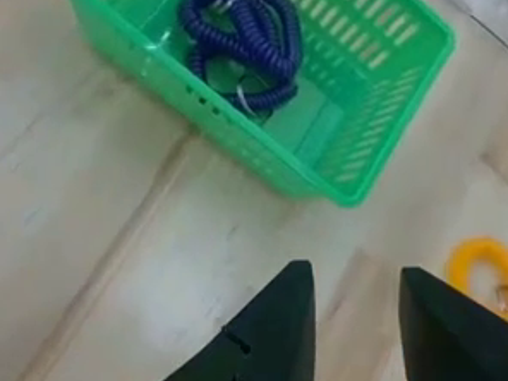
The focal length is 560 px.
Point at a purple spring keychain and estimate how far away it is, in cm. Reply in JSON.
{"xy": [239, 31], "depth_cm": 27.7}
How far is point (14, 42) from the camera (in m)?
0.261
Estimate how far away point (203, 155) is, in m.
0.287
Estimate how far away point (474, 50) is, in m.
0.388
